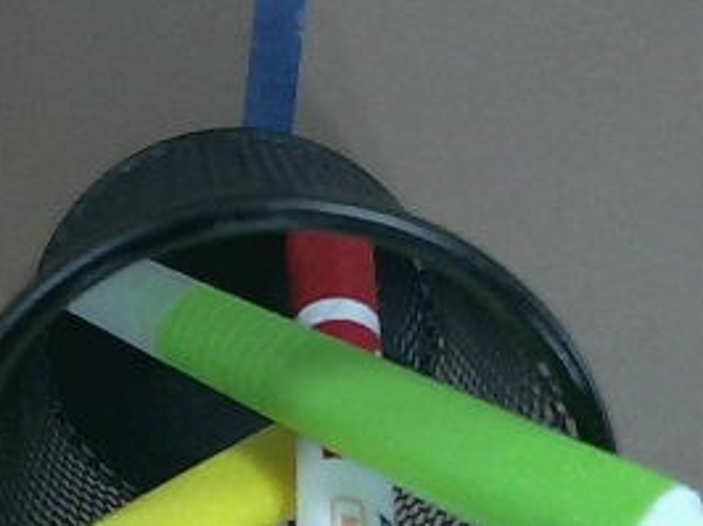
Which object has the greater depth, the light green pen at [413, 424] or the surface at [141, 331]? surface at [141, 331]
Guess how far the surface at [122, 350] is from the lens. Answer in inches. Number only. 9.2
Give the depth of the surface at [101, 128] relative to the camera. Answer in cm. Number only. 23.4
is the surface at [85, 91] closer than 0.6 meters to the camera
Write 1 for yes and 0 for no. 1
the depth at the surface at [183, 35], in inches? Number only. 9.2
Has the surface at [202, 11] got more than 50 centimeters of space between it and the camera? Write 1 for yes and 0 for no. 0
